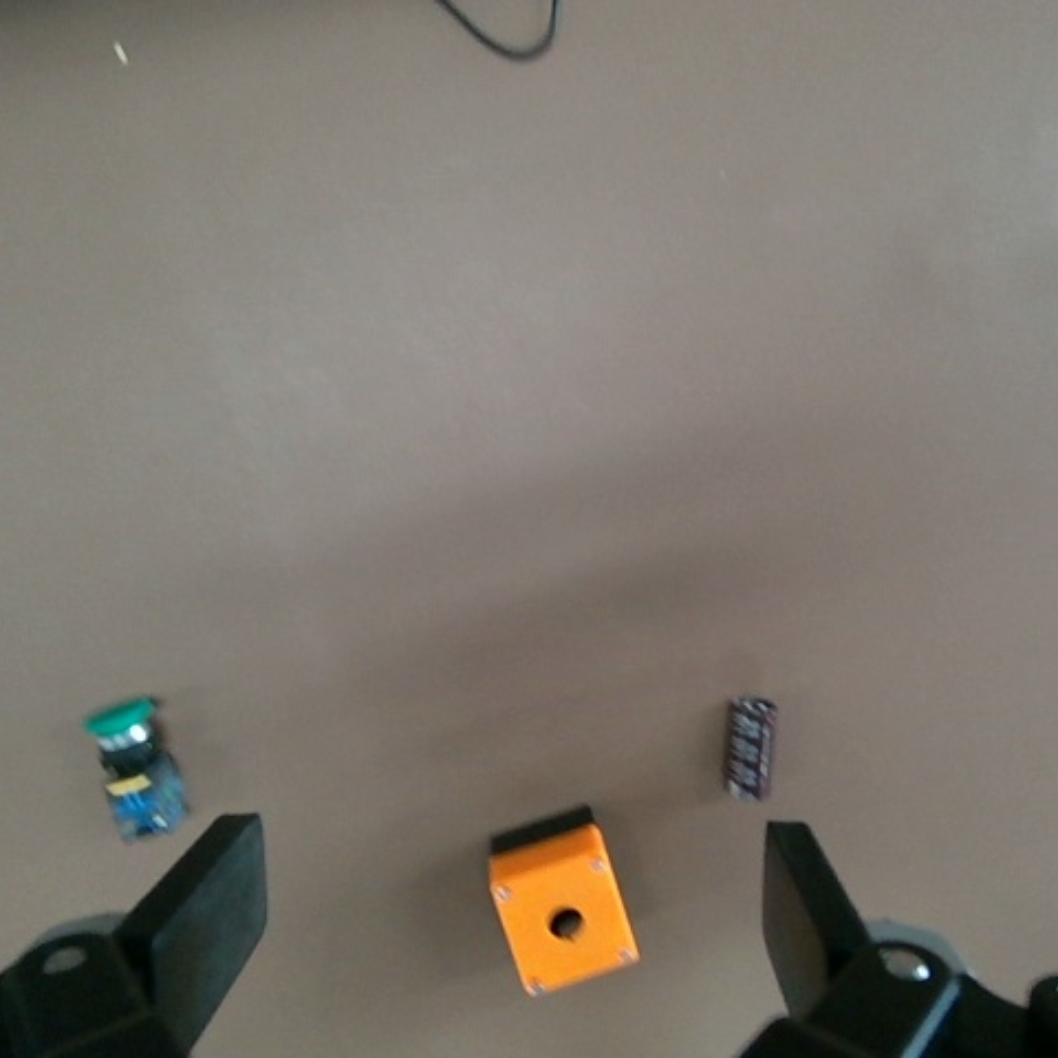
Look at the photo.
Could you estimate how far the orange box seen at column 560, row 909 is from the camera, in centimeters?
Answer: Roughly 52.3 centimeters.
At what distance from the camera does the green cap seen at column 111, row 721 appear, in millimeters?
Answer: Around 493 millimeters.
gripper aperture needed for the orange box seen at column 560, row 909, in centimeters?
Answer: Somewhere near 7.3 centimeters.
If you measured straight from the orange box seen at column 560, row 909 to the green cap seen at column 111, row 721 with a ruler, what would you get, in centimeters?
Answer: About 29.0 centimeters apart.
